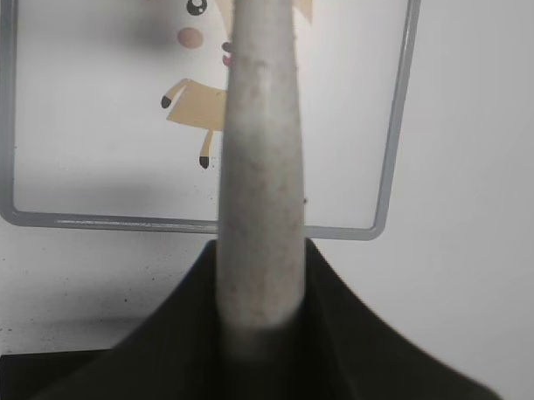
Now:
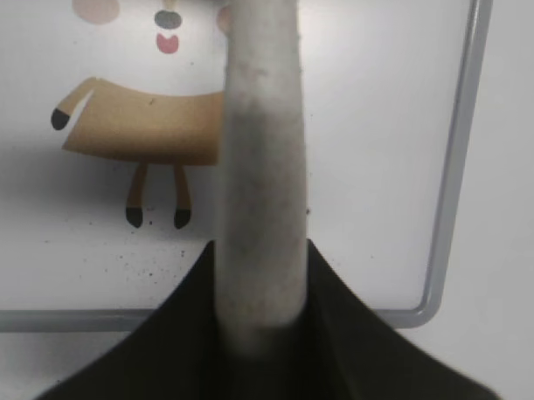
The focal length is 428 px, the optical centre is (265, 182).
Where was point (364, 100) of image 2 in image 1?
[340, 96]
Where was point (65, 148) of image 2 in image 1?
[167, 119]
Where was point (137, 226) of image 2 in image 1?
[205, 168]
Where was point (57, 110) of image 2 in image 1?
[164, 96]
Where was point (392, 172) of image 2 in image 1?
[356, 140]
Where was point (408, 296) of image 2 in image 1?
[366, 218]
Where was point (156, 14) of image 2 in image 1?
[223, 44]
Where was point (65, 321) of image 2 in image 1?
[159, 226]
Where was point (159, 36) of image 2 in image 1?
[224, 56]
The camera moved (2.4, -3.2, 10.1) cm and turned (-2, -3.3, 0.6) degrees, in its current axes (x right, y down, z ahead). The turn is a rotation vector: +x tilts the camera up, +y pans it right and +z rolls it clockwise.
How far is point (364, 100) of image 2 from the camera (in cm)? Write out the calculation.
Match in image 1: (340, 96)
Lens distortion: small
Corrected for the turn = (340, 96) rotated by (2, 3.3, -0.6) degrees = (365, 78)
Shift in y = 78 - 100 = -22 px
Pixels from centre = 78 - 182 = -104 px
Depth = (focal length · move down - pixels from centre · move ahead) / shift = (428 · (-3.2) - (-104) · 10.1) / (-22) = (-1369.6 - (-1050.4)) / (-22) = -319.2 / (-22) = 14.5 cm
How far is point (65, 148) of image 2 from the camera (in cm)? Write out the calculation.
Match in image 1: (167, 119)
Lens distortion: small
Corrected for the turn = (167, 119) rotated by (2, 3.3, -0.6) degrees = (191, 105)
Shift in x = 191 - 65 = 126 px
Pixels from centre = 191 - 265 = -74 px
Depth = (focal length · move right - pixels from centre · move ahead) / shift = (428 · 2.4 - (-74) · 10.1) / 126 = (1027.2 - (-747.4)) / 126 = 1774.6 / 126 = 14.1 cm
